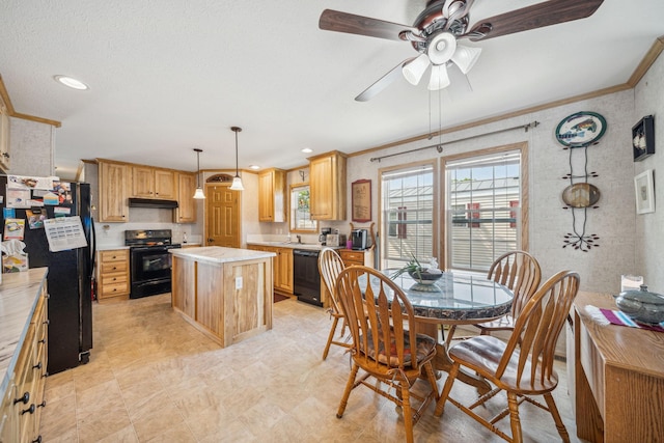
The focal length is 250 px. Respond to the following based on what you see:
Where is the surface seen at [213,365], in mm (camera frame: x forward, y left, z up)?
(2273, 1070, -1298)

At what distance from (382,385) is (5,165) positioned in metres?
3.78

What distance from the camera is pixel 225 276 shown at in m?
2.61

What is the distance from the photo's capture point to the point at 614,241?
2262 mm

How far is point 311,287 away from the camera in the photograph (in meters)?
3.97

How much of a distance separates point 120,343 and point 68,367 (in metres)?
0.47

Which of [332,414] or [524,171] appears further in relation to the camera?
[524,171]

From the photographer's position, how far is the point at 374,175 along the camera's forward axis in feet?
13.1

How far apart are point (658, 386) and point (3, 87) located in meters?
4.41

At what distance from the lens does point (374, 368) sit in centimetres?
145

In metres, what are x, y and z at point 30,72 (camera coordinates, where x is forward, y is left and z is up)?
(1.94, 2.31, 1.15)

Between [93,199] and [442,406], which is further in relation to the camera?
[93,199]

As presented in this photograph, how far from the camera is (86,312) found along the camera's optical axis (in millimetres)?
2357

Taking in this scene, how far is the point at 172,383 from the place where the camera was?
2025 millimetres

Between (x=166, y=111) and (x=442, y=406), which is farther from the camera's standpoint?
(x=166, y=111)

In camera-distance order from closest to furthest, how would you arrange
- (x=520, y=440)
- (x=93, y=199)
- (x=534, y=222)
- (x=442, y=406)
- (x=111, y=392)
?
(x=520, y=440) < (x=442, y=406) < (x=111, y=392) < (x=534, y=222) < (x=93, y=199)

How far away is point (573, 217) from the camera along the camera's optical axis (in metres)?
2.44

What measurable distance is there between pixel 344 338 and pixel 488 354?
4.92 ft

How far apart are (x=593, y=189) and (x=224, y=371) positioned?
3708 mm

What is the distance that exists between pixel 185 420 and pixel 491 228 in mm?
3342

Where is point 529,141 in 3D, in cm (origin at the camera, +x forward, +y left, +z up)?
(268, -210, 85)

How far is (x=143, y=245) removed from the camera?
4555mm

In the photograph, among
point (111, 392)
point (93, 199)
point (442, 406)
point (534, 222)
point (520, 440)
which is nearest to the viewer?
point (520, 440)
